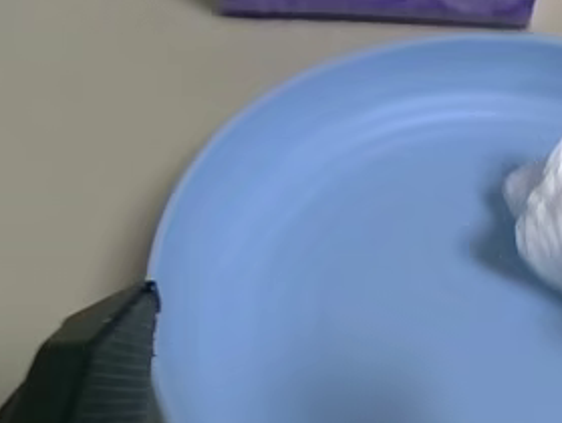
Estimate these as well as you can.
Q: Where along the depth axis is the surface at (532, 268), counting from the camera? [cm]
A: 22.1 cm
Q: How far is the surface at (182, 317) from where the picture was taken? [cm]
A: 19.6 cm
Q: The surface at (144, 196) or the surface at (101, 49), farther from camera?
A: The surface at (101, 49)
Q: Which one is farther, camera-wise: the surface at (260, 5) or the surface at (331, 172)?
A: The surface at (260, 5)
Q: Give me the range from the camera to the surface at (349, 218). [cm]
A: 23.2 cm
